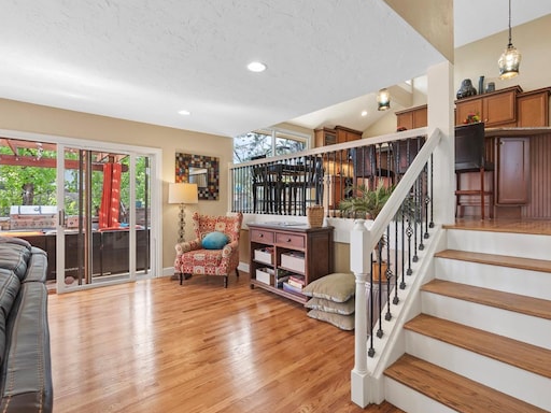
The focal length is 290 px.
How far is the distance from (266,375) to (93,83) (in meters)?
3.19

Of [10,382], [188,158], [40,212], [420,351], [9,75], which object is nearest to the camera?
[10,382]

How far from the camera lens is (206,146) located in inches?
207

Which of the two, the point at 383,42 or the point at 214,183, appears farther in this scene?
the point at 214,183

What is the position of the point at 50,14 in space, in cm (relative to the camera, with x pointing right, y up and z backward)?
(-145, 124, -195)

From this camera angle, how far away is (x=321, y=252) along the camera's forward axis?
3.36 metres

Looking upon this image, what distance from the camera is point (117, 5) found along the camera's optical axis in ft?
6.11

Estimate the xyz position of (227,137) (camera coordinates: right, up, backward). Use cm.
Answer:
(-88, 131, -551)

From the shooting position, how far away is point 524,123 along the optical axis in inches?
175

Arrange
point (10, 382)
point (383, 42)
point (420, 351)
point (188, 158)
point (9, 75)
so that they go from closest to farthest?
point (10, 382) < point (420, 351) < point (383, 42) < point (9, 75) < point (188, 158)

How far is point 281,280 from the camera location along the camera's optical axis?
11.9ft

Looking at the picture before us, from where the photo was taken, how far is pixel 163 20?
2.00 meters

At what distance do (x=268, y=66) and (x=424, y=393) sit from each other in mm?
2663

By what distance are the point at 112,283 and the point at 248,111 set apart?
317 cm

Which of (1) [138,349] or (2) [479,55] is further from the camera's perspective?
(2) [479,55]

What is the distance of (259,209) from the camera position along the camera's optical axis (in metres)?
4.86

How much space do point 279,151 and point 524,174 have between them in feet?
15.5

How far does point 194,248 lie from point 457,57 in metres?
6.33

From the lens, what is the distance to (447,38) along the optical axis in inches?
95.1

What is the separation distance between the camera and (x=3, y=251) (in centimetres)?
142

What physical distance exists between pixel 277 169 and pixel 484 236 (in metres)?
2.78

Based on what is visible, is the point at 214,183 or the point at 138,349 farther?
the point at 214,183

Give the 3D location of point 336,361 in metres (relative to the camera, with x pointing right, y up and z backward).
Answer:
(0.46, -1.15, -2.14)
